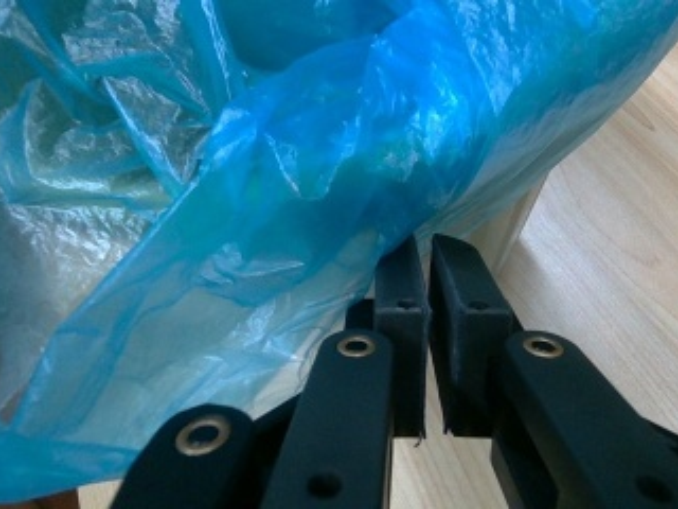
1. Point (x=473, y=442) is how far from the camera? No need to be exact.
Maybe 230 millimeters.
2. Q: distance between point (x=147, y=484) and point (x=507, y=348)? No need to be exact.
I'd say 51 millimeters.
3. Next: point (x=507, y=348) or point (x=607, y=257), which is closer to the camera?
Point (x=507, y=348), it seems.
